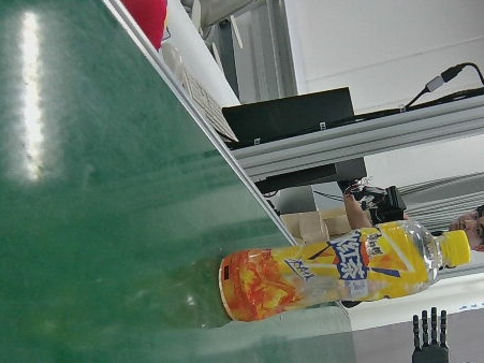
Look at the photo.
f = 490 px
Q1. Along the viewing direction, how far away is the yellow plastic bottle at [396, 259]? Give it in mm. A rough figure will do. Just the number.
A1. 414

